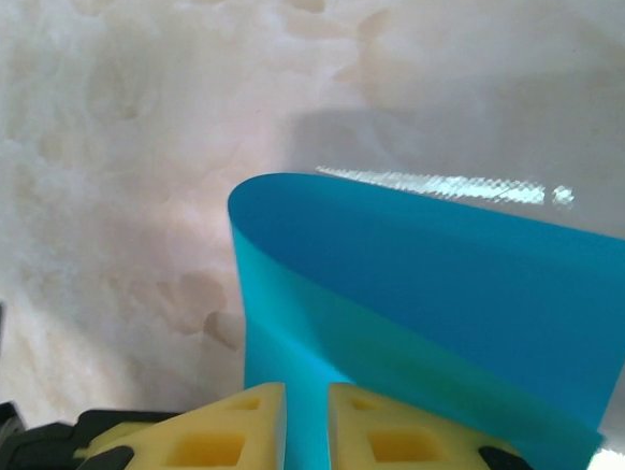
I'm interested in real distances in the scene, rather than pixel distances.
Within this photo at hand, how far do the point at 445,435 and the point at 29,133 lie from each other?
23.1 cm

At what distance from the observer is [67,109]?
18.5 centimetres

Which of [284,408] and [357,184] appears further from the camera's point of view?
[357,184]

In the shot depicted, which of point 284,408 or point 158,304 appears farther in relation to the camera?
point 158,304

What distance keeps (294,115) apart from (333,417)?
80 mm

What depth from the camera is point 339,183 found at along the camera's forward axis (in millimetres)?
114

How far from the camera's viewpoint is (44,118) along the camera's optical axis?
7.76 inches

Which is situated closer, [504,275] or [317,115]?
[504,275]

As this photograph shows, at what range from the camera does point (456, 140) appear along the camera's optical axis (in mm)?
97

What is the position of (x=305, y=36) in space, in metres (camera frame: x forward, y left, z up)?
(0.113, 0.002, 0.053)

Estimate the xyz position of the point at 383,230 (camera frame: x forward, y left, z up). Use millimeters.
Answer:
(90, -15, 1)

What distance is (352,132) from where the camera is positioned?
0.110m

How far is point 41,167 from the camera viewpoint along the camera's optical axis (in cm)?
20.7

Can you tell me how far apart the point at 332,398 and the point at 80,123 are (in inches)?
6.52

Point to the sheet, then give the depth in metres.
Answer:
[424,290], 0.083 metres

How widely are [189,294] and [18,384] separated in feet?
0.675

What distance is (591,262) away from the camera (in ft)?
0.244

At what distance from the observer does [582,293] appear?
73 millimetres

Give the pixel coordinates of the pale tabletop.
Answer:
(122,142)
